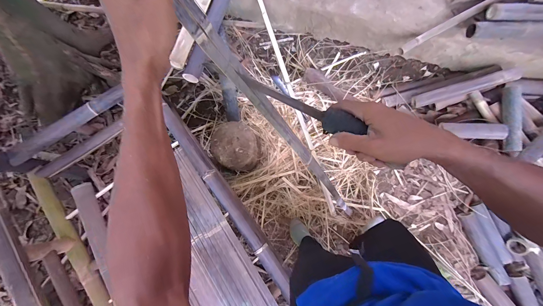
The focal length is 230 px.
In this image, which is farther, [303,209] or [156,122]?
[303,209]

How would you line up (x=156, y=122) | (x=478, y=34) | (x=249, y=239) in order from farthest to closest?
(x=478, y=34) → (x=249, y=239) → (x=156, y=122)

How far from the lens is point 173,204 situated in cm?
24.8

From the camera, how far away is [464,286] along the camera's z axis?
1168mm

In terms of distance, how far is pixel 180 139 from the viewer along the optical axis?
1067mm

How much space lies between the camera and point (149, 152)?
234 millimetres

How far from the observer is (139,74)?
0.220 m

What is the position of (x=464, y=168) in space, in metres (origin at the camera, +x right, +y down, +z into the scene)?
(0.233, 0.019, 0.279)

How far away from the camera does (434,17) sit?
126.4cm

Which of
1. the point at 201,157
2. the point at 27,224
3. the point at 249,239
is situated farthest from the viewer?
the point at 27,224

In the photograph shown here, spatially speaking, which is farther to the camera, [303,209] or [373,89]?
[373,89]

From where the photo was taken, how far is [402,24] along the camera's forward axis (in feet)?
4.125

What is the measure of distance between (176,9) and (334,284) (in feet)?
1.765

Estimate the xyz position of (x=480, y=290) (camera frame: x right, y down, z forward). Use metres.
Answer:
(1.057, 0.694, 1.166)

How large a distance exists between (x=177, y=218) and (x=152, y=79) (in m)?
0.148

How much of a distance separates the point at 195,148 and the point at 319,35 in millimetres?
1043

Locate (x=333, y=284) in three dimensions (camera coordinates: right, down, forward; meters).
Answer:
(0.128, 0.269, 0.474)

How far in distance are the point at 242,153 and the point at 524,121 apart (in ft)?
4.971

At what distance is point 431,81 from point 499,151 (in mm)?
530

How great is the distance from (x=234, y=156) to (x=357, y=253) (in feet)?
2.740

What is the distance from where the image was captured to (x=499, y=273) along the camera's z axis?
3.802 feet

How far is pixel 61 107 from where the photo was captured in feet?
4.312

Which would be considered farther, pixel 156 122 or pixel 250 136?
pixel 250 136
